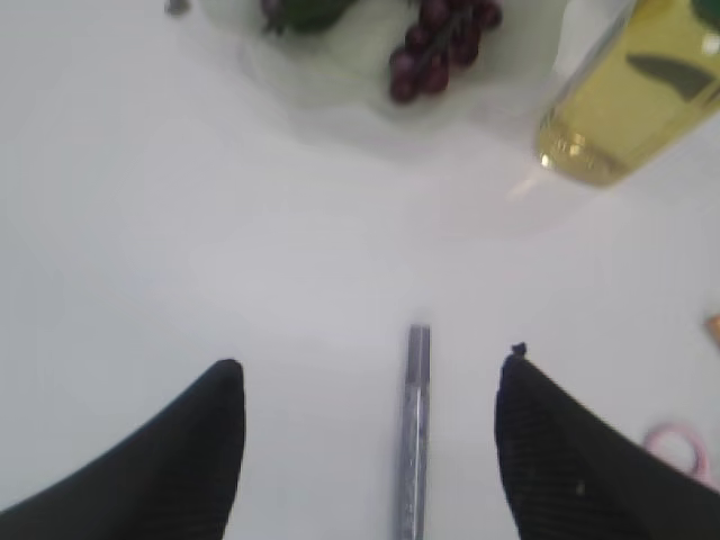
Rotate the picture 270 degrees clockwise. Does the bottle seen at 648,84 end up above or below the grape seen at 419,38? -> above
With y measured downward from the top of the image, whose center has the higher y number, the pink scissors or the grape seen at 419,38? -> the pink scissors
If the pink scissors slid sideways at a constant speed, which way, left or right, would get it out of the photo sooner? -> right
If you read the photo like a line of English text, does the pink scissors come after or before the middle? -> after
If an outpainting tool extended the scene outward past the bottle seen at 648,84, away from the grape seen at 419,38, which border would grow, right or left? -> right
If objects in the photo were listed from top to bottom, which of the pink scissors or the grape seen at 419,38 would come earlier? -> the grape
